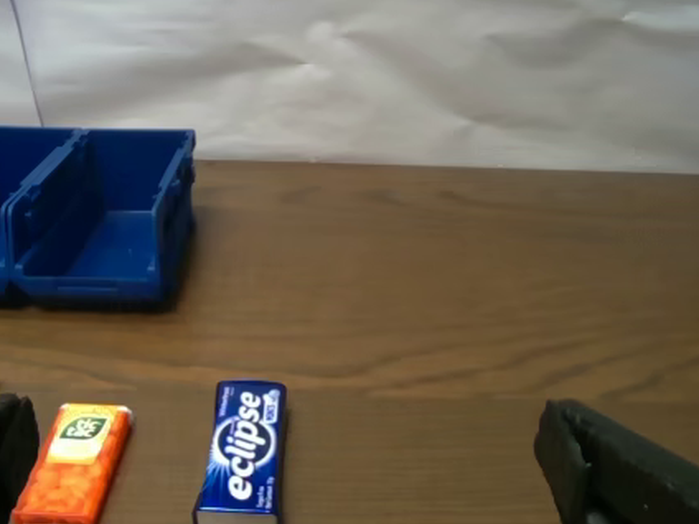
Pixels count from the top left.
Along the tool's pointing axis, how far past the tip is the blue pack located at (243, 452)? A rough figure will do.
0.10 m.

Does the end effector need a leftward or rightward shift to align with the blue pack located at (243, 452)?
Left.

